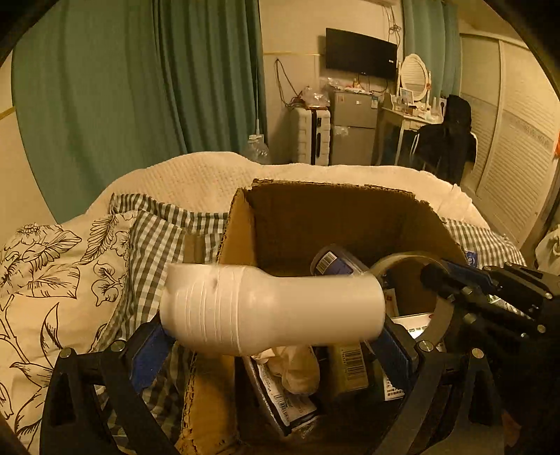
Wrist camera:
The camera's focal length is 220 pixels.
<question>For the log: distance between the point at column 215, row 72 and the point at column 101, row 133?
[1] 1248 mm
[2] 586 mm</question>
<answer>1</answer>
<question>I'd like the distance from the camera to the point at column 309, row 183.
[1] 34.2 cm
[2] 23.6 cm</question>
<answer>2</answer>
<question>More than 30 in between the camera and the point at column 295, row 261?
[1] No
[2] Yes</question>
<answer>1</answer>
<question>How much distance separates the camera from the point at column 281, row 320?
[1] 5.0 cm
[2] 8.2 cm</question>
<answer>2</answer>
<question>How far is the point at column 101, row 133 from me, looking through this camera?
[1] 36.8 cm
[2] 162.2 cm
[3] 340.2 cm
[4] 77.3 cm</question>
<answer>4</answer>
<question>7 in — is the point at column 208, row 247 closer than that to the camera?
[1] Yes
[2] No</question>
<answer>2</answer>
